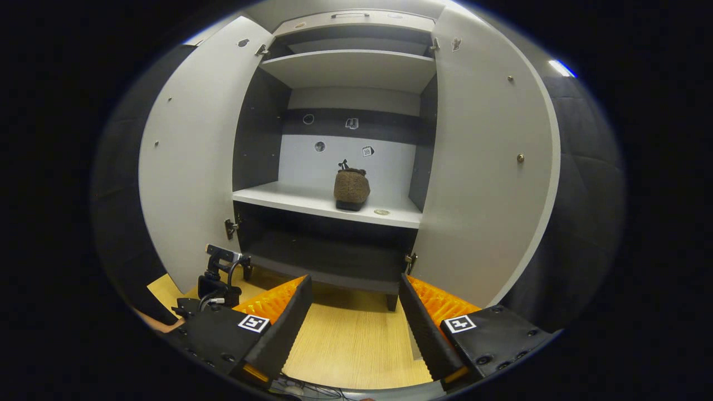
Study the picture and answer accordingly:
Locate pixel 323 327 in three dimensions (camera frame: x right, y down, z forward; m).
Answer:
(-0.085, 0.344, 0.336)

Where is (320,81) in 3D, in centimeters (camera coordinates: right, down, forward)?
(-13.4, -50.0, 47.9)

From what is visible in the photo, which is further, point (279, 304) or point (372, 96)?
point (372, 96)

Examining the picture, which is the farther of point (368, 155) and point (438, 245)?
point (368, 155)

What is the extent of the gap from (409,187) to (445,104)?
1.269ft

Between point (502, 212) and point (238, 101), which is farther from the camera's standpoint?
point (238, 101)

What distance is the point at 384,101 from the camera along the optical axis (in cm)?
52.5

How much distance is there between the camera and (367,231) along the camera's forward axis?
620 mm

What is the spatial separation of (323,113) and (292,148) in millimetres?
185

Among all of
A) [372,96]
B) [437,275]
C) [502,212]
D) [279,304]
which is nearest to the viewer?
[279,304]

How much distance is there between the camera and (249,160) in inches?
17.35

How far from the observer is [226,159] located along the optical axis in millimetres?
335

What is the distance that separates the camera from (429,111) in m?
0.40

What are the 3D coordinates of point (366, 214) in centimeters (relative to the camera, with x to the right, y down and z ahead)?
(1.9, 2.4, 38.1)

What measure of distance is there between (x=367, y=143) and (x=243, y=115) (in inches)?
16.34

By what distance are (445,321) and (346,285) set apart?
0.35 m

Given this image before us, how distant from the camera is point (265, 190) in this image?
479mm

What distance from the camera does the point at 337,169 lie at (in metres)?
0.61

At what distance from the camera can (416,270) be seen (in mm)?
314

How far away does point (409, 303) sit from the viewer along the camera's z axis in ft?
0.35

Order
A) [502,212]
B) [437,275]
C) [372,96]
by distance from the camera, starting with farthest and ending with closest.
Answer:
[372,96] → [437,275] → [502,212]

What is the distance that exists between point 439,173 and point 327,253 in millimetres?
398

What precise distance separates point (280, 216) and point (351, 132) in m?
0.44
